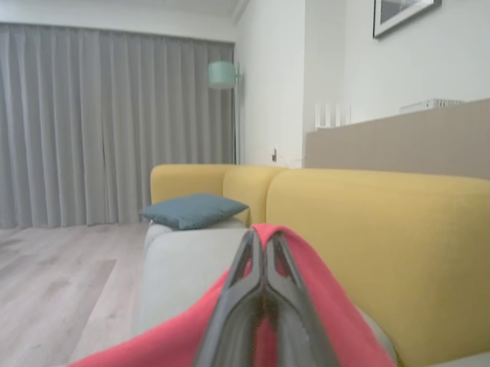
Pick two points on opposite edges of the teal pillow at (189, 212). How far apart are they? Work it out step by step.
True span ≈ 50.5 cm
Endpoints: (152, 220), (240, 202)
Apparent span = √((240 - 152)² + (220 - 202)²) = 90 px
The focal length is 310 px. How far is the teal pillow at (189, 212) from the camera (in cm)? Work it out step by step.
Depth = focal length · true span / apparent span = 310 · 50.5 / 90 = 173.9 cm
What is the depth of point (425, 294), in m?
0.642
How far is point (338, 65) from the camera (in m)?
1.870
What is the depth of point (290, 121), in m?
2.038
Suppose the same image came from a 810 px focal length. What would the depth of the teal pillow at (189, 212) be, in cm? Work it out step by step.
Depth = focal length · true span / apparent span = 810 · 50.5 / 90 = 454.5 cm
